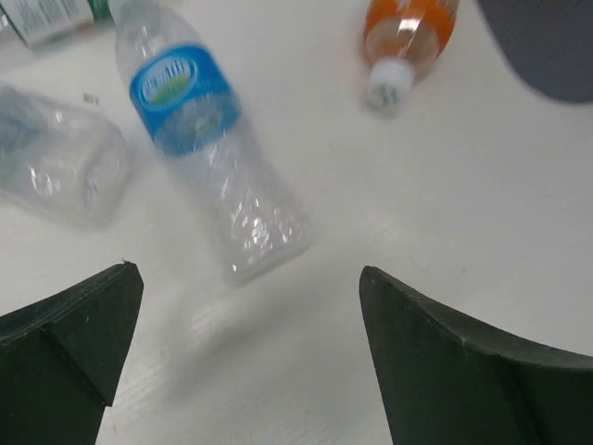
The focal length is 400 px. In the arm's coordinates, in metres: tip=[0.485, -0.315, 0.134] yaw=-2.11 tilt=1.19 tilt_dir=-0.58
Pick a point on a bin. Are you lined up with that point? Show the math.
Bin: at (576, 46)
Spot straight below the gripper: (241, 307)
Gap right in the picture: about 0.252 m
Gap up in the picture: about 0.194 m
Picture right, in the arm's axes = (cos(yaw), sin(yaw)) = (cos(-2.11), sin(-2.11)) = (-0.513, -0.858)
Picture up, in the arm's axes = (-sin(yaw), cos(yaw)) = (0.858, -0.513)
Move = gap right * picture right + gap up * picture up = 0.252 * (-0.513, -0.858) + 0.194 * (0.858, -0.513) = (0.037, -0.316) m
Goal = tip + move = (0.485, -0.315) + (0.037, -0.316) = (0.522, -0.631) m
Distance to move = sqrt(0.037^2 + (-0.316)^2) = 0.318 m
Lined up (within 0.02 m)? 0.318 >= 0.02, so no
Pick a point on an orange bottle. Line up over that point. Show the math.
Orange bottle: at (405, 37)
Spot straight below the gripper: (241, 307)
Gap right in the picture: about 0.111 m
Gap up in the picture: about 0.183 m
Picture right, in the arm's axes = (cos(yaw), sin(yaw)) = (cos(-2.11), sin(-2.11)) = (-0.513, -0.858)
Picture up, in the arm's axes = (-sin(yaw), cos(yaw)) = (0.858, -0.513)
Move = gap right * picture right + gap up * picture up = 0.111 * (-0.513, -0.858) + 0.183 * (0.858, -0.513) = (0.100, -0.189) m
Goal = tip + move = (0.485, -0.315) + (0.100, -0.189) = (0.585, -0.504) m
Distance to move = sqrt(0.100^2 + (-0.189)^2) = 0.214 m
Lined up before moving (within 0.02 m)? 0.214 >= 0.02, so no
